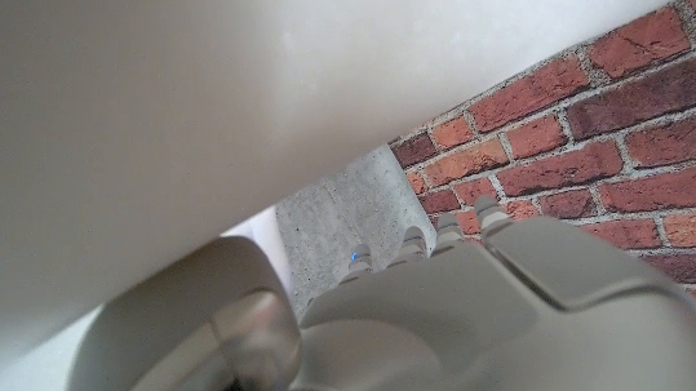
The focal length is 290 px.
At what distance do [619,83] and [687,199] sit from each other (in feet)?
0.609

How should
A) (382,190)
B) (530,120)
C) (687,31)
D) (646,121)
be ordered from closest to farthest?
(687,31) → (646,121) → (530,120) → (382,190)

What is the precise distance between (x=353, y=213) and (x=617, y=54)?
0.546m

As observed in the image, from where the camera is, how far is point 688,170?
1.297 feet

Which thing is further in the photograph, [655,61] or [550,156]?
[550,156]

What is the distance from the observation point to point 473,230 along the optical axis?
0.692 metres

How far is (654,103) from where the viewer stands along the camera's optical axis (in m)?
0.385

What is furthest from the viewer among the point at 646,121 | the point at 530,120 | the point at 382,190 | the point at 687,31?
the point at 382,190

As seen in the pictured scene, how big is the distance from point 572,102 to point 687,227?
238mm

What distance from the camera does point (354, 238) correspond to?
73.2 cm

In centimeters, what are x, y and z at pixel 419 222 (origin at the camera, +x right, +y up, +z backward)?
(21.3, -7.5, -86.3)

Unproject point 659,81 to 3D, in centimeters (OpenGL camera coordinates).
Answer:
(40.4, 13.6, -37.2)

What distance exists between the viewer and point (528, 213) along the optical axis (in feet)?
1.908

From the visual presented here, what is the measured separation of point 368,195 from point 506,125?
36.6 centimetres

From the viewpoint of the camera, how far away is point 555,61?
0.436 metres

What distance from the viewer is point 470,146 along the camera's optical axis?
1.945 ft

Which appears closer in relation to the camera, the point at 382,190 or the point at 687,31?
the point at 687,31

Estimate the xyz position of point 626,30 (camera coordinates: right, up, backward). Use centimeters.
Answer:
(35.9, 19.6, -36.9)

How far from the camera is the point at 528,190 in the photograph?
0.559m

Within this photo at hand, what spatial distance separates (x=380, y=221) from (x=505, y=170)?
33.2 centimetres

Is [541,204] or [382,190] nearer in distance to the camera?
[541,204]

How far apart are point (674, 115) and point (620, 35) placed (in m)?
0.121

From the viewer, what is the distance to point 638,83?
385 millimetres
